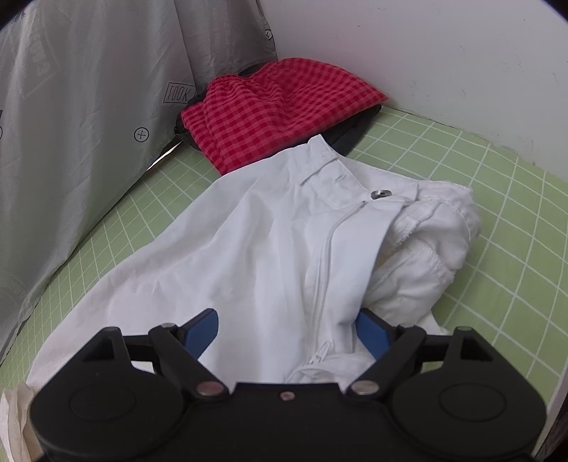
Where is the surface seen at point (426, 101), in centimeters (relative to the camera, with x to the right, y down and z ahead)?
(20.2, -21.5, 31.0)

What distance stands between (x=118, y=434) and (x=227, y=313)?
15.3cm

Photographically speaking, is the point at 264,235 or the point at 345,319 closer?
the point at 345,319

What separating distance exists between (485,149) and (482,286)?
0.684 feet

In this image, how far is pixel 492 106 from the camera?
0.754ft

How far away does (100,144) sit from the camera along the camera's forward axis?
1.098 ft

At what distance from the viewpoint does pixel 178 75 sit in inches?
14.39

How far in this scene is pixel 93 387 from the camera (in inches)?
1.78

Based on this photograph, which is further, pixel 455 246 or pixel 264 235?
pixel 264 235

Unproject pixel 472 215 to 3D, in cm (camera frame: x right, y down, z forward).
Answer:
(11.9, -2.0, 14.2)

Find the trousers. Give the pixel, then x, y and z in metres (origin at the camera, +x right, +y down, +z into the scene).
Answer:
(256, 256), at (-0.026, 0.007, 0.207)

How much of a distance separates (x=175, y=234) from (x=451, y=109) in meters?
0.386

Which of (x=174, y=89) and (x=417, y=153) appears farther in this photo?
(x=174, y=89)

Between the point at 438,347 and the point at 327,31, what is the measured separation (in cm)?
46.5

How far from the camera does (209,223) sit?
0.790 feet

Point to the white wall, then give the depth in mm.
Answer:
(443, 53), 229 mm

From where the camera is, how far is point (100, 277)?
1.082 feet

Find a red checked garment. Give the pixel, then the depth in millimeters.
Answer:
(277,106), 314 millimeters

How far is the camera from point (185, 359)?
2.65 inches

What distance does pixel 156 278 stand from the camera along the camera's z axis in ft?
0.736
